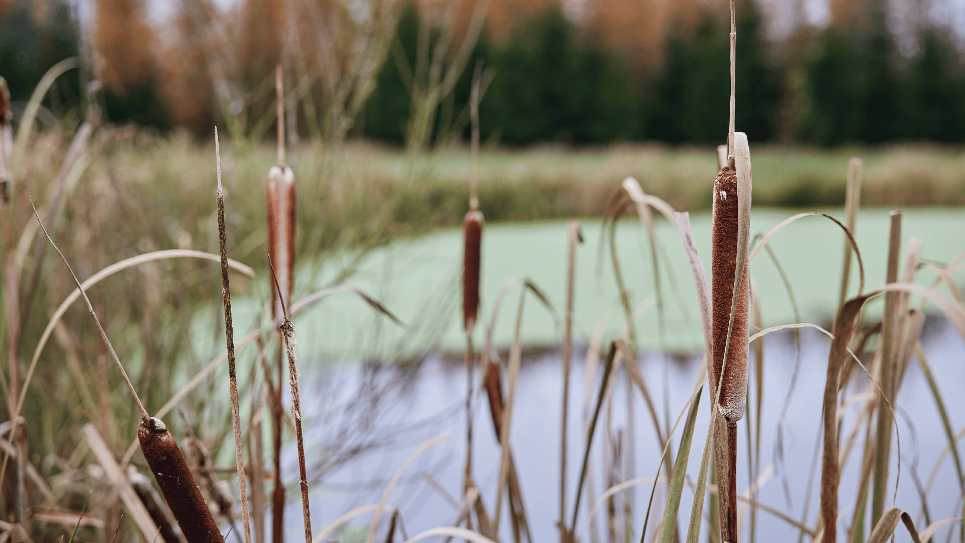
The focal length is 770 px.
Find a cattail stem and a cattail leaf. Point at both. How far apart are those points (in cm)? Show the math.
Cattail stem: pixel (567, 359), depth ≈ 85.5 cm
Cattail leaf: pixel (114, 271), depth ≈ 62.2 cm
Offset in the image plane ≈ 40.4 cm
Depth offset = 85.5 - 62.2 = 23.3 cm
Straight-line distance = √(offset in the image plane² + depth offset²) = √(40.4² + 23.3²) = 46.6 cm
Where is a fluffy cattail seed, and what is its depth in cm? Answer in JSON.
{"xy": [727, 296], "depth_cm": 44.2}
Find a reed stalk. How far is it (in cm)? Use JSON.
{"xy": [471, 274], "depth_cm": 75.0}
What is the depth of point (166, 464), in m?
0.415
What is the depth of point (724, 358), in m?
0.445
